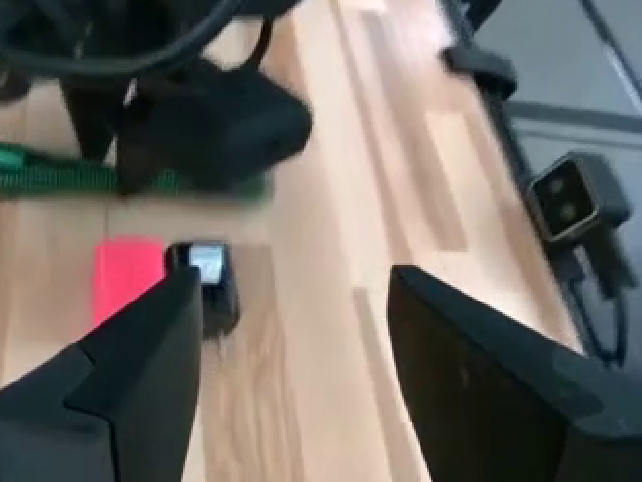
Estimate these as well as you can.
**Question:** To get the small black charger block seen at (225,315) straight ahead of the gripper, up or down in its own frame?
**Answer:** down

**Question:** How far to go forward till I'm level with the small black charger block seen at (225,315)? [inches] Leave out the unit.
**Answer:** 6.1

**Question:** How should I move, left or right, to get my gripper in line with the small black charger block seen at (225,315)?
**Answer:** left

